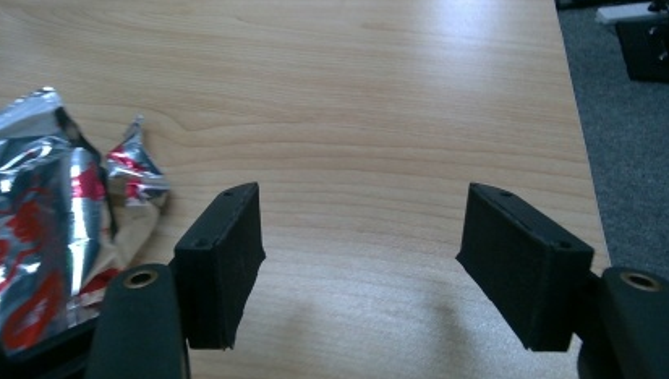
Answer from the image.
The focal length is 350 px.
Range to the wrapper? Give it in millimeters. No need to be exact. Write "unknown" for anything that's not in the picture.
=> 120
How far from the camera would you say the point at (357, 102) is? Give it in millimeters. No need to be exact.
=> 186
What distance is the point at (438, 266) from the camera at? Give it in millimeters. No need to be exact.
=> 131
